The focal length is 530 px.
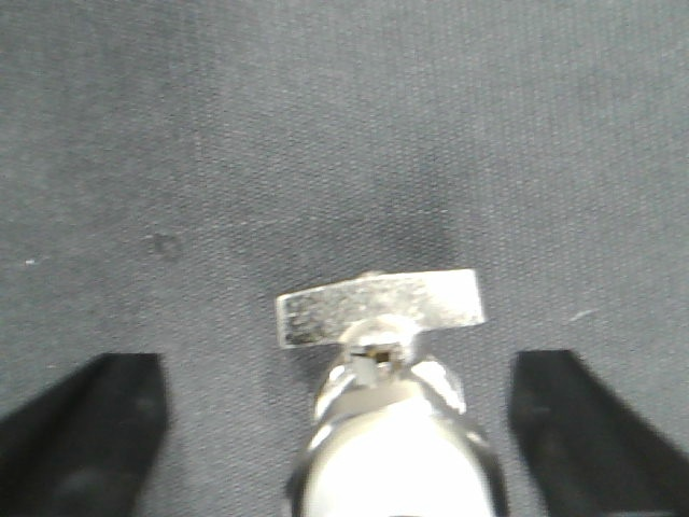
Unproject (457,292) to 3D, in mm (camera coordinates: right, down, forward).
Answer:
(30, 14, 130)

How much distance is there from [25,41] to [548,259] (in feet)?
0.56

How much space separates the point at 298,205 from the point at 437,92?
5.3 centimetres

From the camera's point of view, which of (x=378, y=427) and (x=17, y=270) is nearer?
(x=378, y=427)

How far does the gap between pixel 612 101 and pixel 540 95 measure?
0.067ft

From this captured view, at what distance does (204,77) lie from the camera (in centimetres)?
16.1

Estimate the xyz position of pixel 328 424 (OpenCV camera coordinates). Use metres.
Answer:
(-0.001, 0.035, 0.099)

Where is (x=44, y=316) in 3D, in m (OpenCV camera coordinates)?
(-0.090, 0.025, 0.168)

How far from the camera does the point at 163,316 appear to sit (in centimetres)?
16.6

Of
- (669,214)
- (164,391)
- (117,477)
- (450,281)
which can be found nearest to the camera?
(117,477)

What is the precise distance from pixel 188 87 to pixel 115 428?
10.6 centimetres

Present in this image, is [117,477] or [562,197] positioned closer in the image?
[117,477]

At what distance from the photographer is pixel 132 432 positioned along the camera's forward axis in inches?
3.64

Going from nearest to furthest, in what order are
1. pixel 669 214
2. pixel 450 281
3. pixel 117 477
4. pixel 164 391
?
pixel 117 477
pixel 164 391
pixel 450 281
pixel 669 214

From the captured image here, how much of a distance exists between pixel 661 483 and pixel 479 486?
31mm

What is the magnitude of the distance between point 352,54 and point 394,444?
112 millimetres

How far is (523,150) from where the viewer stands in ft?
0.52

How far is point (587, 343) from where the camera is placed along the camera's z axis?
0.528ft

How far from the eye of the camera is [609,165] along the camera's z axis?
158mm

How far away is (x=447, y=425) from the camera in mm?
96

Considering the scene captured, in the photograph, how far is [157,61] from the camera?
16.1 centimetres

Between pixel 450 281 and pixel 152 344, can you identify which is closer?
pixel 450 281

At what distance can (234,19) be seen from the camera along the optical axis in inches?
6.28
